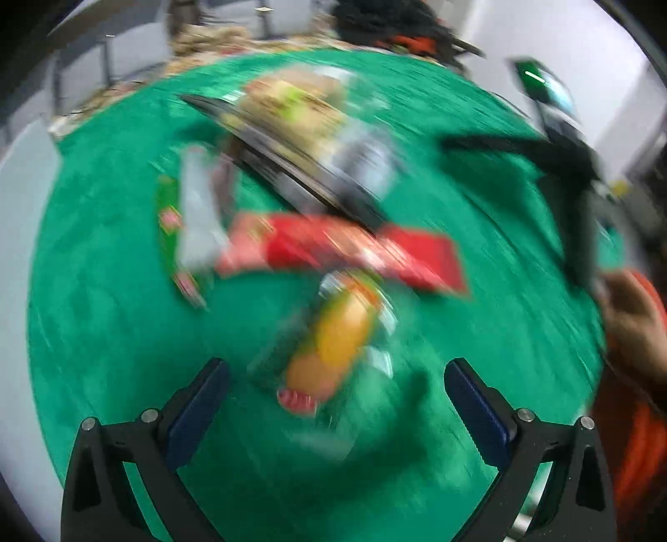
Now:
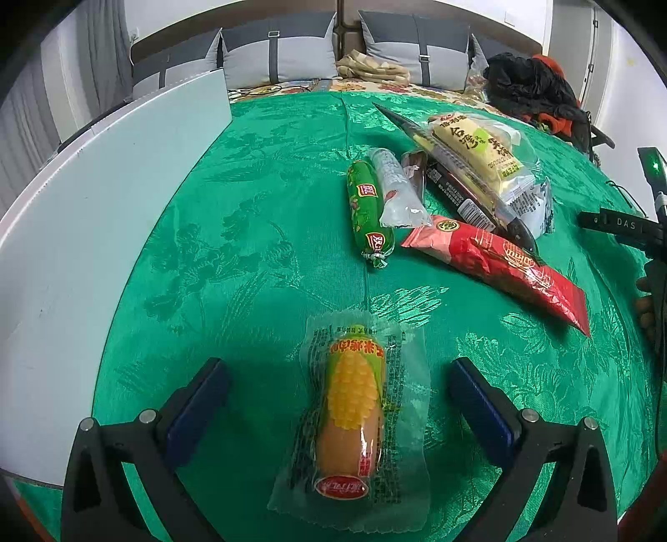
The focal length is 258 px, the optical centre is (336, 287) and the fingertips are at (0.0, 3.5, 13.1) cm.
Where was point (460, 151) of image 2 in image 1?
[272, 126]
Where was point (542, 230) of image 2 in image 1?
[392, 181]
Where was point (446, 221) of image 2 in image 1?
[258, 225]
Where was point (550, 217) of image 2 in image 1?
[403, 159]
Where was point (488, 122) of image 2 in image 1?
[313, 71]
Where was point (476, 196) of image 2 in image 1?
[296, 173]
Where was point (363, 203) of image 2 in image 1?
[172, 238]
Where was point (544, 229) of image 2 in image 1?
[395, 178]
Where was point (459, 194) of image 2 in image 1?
[278, 176]
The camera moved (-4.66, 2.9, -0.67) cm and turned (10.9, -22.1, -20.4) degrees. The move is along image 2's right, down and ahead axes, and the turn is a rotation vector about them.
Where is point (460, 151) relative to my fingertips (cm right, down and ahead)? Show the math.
Same point in image 1: (272, 126)
Lens distortion: too large to triangulate
Depth by eye ≈ 16.2 cm
Right of the camera ≈ 9.6 cm
Down from the camera ≈ -10.4 cm
From the fingertips = (right, down, depth) − fingertips = (9.6, -10.4, 16.2) − (0.0, 3.5, 13.1) = (9.6, -13.9, 3.1) cm
Between the fingers? no
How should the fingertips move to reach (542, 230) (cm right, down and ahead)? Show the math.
Same point in image 1: (392, 181)
Lens distortion: too large to triangulate
Depth by eye ≈ 15.7 cm
Right of the camera ≈ 16.9 cm
Down from the camera ≈ -4.6 cm
From the fingertips = (right, down, depth) − fingertips = (16.9, -4.6, 15.7) − (0.0, 3.5, 13.1) = (16.9, -8.1, 2.6) cm
Between the fingers? no
